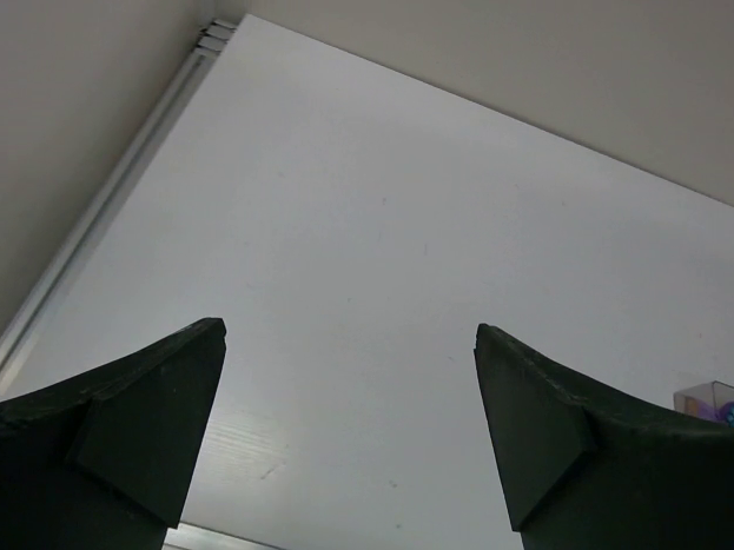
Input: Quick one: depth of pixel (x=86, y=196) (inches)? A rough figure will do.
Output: About 22 inches
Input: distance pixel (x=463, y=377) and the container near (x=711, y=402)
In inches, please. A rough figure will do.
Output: About 14 inches
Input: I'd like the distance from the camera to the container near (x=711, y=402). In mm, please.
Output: About 622 millimetres
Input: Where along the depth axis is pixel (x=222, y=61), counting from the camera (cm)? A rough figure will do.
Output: About 68 centimetres
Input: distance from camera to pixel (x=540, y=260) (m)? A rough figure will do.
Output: About 0.66 metres
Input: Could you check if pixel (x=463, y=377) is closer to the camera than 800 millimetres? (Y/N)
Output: Y
